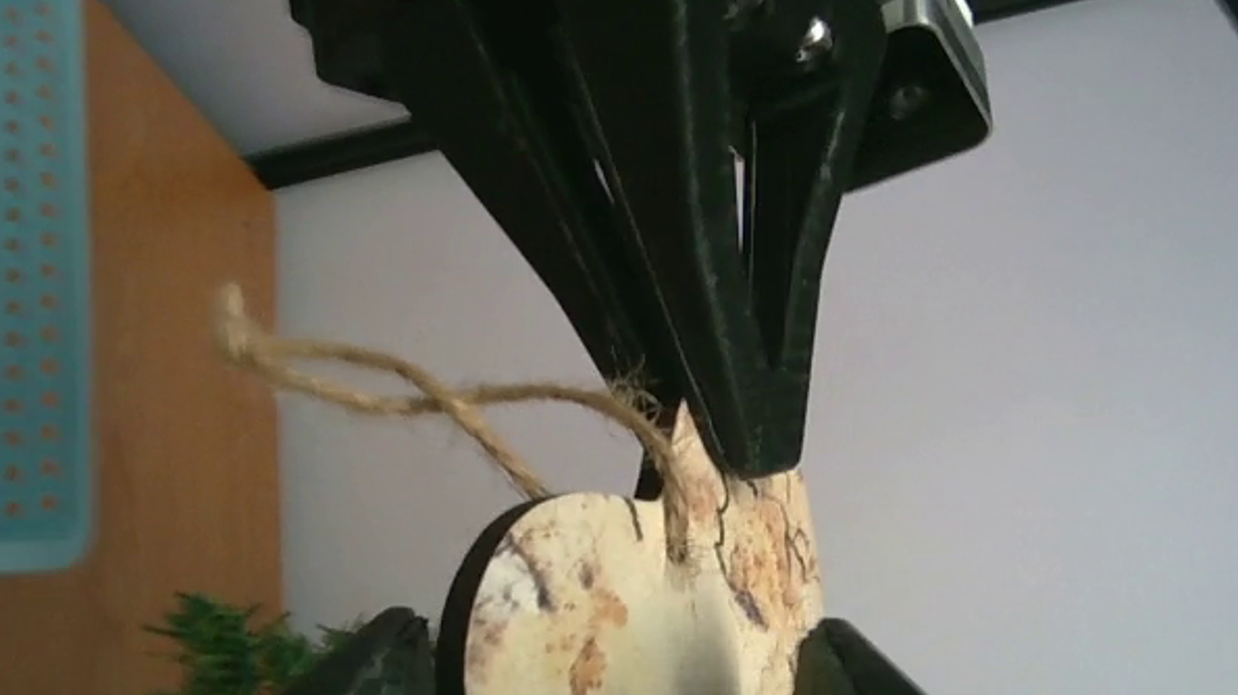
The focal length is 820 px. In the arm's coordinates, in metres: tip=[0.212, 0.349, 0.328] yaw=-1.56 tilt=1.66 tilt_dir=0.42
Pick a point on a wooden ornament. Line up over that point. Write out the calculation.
Wooden ornament: pixel (614, 677)
Where the gripper would land: (623, 643)
Error right in the image ≈ -0.001 m
Error up in the image ≈ -0.011 m
Image right, in the arm's axes = (cos(yaw), sin(yaw)) = (cos(-1.56), sin(-1.56)) = (0.011, -1.000)
Image up, in the arm's axes = (-sin(yaw), cos(yaw)) = (1.000, 0.011)
Move = error right × image right + error up × image up = -0.001 × (0.011, -1.000) + (-0.011) × (1.000, 0.011) = (-0.011, 0.001) m
Goal = tip + move = (0.212, 0.349) + (-0.011, 0.001) = (0.201, 0.350) m
Length of the move = √((-0.011)² + 0.001²) = 0.011 m
Lined up to begin with (within 0.02 m)? 0.011 < 0.02, so yes
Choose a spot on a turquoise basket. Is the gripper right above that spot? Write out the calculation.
Turquoise basket: pixel (17, 171)
Where the gripper would land: (623, 643)
Error right in the image ≈ -0.166 m
Error up in the image ≈ 0.277 m
Image right, in the arm's axes = (cos(yaw), sin(yaw)) = (cos(-1.56), sin(-1.56)) = (0.011, -1.000)
Image up, in the arm's axes = (-sin(yaw), cos(yaw)) = (1.000, 0.011)
Move = error right × image right + error up × image up = -0.166 × (0.011, -1.000) + 0.277 × (1.000, 0.011) = (0.275, 0.169) m
Goal = tip + move = (0.212, 0.349) + (0.275, 0.169) = (0.487, 0.518) m
Length of the move = √(0.275² + 0.169²) = 0.323 m
Lined up (within 0.02 m)? 0.323 ≥ 0.02, so no
